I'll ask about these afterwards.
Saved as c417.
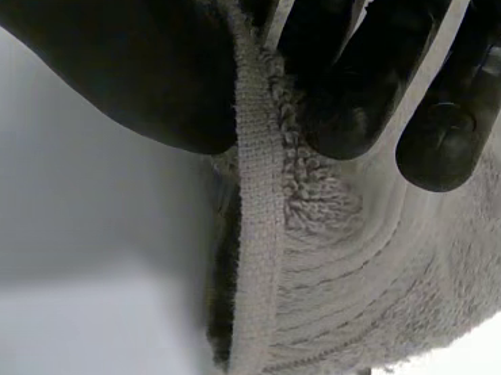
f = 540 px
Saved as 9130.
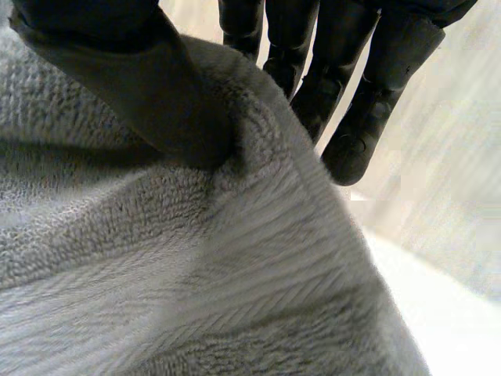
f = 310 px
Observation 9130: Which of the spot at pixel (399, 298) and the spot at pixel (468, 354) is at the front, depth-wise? Pretty sure it's the spot at pixel (468, 354).
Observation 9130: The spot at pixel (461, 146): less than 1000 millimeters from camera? yes
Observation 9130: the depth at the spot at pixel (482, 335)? Around 485 millimeters.
